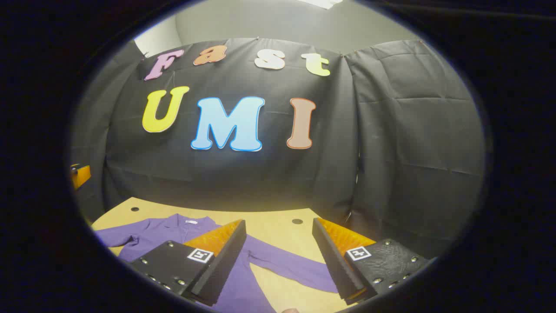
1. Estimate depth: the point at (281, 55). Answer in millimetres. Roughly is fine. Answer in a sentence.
The distance between the lens and the point at (281, 55) is 662 mm.
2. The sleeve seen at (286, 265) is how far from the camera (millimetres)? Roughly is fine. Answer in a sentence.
Seen from the camera, the sleeve seen at (286, 265) lies at a depth of 288 mm.
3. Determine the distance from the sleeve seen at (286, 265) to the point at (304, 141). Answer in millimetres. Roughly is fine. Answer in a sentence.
The straight-line distance between the sleeve seen at (286, 265) and the point at (304, 141) is 633 mm.
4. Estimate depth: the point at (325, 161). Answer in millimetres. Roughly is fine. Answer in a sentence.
From the viewpoint of this photo, the point at (325, 161) is 754 mm away.
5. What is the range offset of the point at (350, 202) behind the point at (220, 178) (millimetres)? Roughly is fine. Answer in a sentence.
From the camera, the point at (350, 202) is more distant than the point at (220, 178) by 95 mm.
